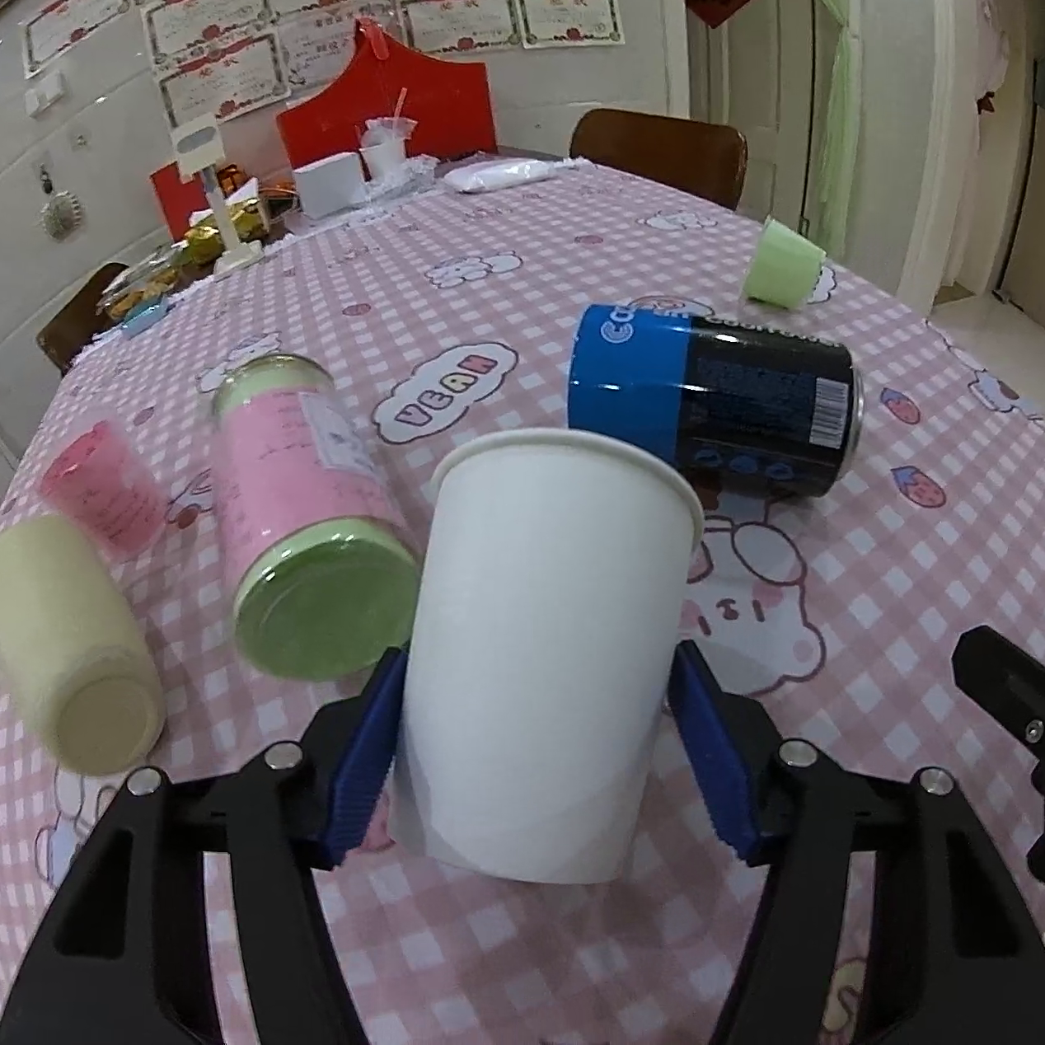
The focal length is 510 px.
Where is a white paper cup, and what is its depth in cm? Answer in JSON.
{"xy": [545, 649], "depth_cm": 9.1}
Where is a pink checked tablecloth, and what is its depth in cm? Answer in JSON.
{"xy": [902, 551], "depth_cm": 17.5}
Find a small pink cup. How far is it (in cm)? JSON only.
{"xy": [104, 488], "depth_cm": 18.5}
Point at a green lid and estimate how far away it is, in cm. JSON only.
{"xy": [326, 606], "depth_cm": 13.9}
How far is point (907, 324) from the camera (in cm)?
28.8
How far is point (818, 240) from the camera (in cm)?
166.8
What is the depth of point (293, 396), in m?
0.175
